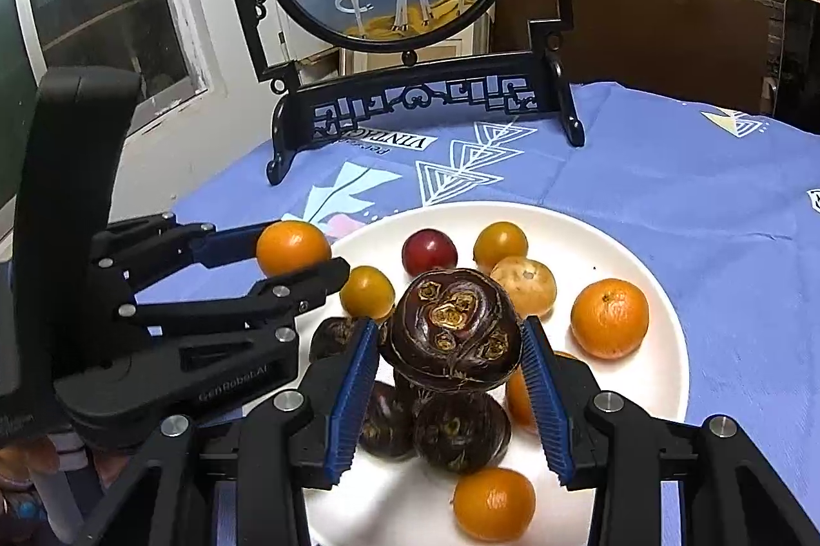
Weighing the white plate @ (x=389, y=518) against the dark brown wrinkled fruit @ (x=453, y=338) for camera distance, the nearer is the dark brown wrinkled fruit.
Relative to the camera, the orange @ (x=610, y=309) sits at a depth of 197 millimetres.
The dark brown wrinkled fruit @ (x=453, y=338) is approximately 38 millimetres in width.
